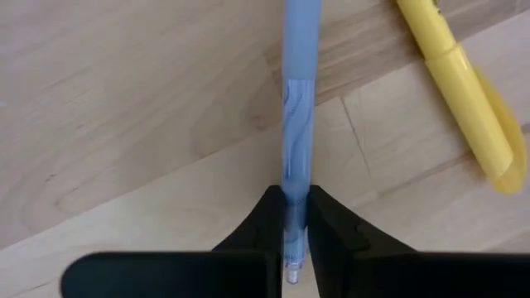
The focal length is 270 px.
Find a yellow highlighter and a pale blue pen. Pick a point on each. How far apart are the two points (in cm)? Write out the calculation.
Yellow highlighter: at (460, 86), depth ~ 8.5 cm
Pale blue pen: at (297, 108), depth ~ 8.0 cm
Offset in the image plane ~ 5.4 cm
Depth offset = 8.5 - 8.0 = 0.5 cm
Straight-line distance = sqrt(offset in the image plane**2 + depth offset**2) = sqrt(5.4**2 + 0.5**2) = 5.4 cm
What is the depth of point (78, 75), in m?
0.083
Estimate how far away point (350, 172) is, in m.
0.094
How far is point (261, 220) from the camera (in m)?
0.072
